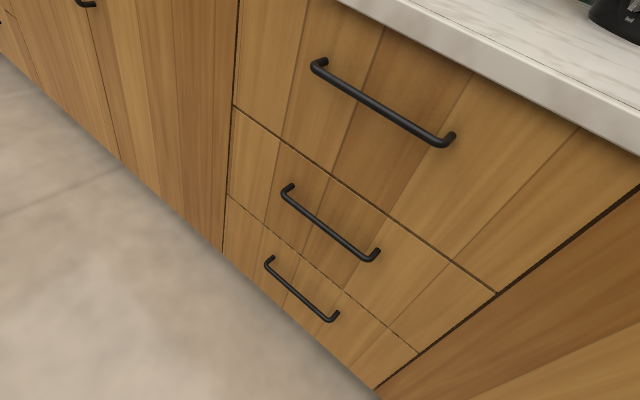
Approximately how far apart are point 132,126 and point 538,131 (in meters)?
0.974

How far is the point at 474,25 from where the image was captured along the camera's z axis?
35.7 centimetres

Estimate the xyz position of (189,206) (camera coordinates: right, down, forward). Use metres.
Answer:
(-0.379, 0.019, 0.967)

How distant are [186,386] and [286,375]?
251 mm

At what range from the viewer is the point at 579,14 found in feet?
2.018

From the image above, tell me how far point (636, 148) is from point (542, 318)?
0.845ft

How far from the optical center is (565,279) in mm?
406

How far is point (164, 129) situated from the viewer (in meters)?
0.837

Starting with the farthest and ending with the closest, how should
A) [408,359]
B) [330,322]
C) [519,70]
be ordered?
[330,322] → [408,359] → [519,70]

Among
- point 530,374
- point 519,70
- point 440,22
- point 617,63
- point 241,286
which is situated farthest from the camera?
point 241,286

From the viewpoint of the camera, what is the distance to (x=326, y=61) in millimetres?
456

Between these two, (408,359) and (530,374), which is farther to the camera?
(408,359)

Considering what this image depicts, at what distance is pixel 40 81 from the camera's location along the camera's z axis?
1.240 meters

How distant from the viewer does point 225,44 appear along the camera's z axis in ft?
1.855

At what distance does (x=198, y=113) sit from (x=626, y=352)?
0.795 m

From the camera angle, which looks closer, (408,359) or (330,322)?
(408,359)

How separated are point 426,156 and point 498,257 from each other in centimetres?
16.7

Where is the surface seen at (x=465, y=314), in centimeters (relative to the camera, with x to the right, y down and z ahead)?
(23.1, 18.2, 52.8)

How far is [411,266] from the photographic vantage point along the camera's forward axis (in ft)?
1.803

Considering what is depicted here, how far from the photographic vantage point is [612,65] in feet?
1.281

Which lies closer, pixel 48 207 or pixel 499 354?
pixel 499 354

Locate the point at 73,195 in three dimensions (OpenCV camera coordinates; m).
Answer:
(-0.820, -0.015, 1.107)

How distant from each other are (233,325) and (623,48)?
101.2 cm
